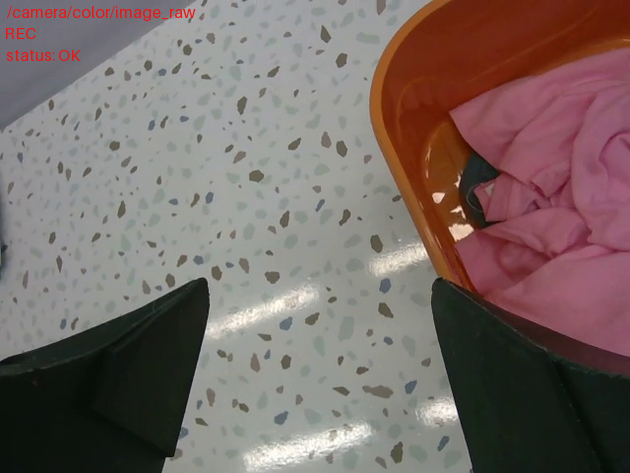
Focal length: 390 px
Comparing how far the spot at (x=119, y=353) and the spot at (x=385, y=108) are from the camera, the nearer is the spot at (x=119, y=353).
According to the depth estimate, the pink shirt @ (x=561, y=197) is 11.5 inches from the camera.
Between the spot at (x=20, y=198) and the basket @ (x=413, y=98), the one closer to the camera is the basket @ (x=413, y=98).
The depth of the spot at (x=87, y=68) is 24.3 inches.
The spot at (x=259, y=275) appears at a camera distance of 18.1 inches.
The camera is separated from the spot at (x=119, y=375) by 3.3 inches.
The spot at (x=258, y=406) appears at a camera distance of 17.2 inches.
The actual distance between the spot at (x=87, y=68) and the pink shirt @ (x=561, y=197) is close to 27.3 inches.
